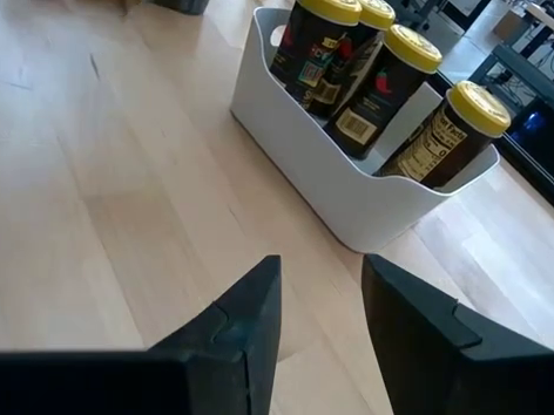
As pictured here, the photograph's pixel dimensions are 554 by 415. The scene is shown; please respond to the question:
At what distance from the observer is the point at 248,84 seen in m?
0.295

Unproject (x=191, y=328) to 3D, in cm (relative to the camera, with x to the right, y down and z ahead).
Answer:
(-1.4, 2.0, 6.5)

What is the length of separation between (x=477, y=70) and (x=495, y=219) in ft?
11.080

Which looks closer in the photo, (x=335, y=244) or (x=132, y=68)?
(x=335, y=244)

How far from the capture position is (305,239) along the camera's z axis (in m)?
0.271

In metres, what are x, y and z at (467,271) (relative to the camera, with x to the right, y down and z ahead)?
(0.165, 0.055, 0.323)

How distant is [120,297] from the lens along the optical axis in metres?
0.198

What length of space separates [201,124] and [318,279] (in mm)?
153

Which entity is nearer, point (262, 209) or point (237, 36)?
point (262, 209)

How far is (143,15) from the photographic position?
1.228 ft

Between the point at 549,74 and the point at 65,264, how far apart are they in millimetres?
3544

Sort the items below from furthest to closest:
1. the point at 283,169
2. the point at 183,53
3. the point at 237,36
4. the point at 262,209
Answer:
the point at 237,36
the point at 183,53
the point at 283,169
the point at 262,209

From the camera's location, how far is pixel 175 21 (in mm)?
392

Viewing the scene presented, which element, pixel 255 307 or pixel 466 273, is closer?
pixel 255 307

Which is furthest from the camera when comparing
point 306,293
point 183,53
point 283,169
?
point 183,53

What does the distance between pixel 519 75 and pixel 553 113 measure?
0.413 m

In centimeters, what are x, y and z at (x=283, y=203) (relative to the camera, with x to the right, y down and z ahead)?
(0.5, -0.3, 28.6)

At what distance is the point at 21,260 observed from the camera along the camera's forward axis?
0.190 m

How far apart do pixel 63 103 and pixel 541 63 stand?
3.530 m

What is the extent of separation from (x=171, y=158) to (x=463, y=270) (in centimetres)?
25.5

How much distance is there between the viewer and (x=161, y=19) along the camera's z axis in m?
0.384

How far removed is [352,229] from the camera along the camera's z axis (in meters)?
0.268

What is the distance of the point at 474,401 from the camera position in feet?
0.190
